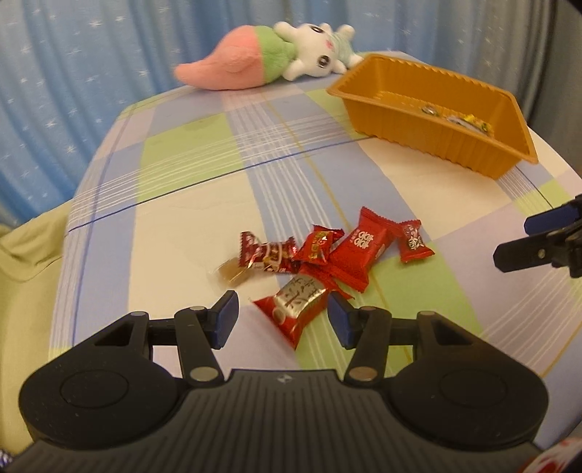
Input: Depth estimate for point x=426, y=307, please.
Output: 19.1 cm.
Input: The checked tablecloth at x=182, y=204 nearer to the lens than point x=128, y=43? Answer yes or no.
Output: Yes.
Input: How far does the camera sit from the red-and-silver candy at x=296, y=307?
Output: 17.7 cm.
Input: Compute the depth of point x=198, y=197 in camera coordinates.
Output: 30.3 cm.
Input: Work out how far point x=473, y=287 is from the camera's viewpoint.
Output: 19.2 cm.
Input: Is point x=134, y=96 nearer to the point the photo was taken from than point x=193, y=426? Answer yes or no.
Output: No.
Input: Report the point-to-point distance between the checked tablecloth at x=182, y=204 and the red-and-silver candy at x=296, y=307.
Output: 19.4 cm.
Input: Compute the depth of point x=450, y=55 in camera coordinates.
Output: 68.2 cm.
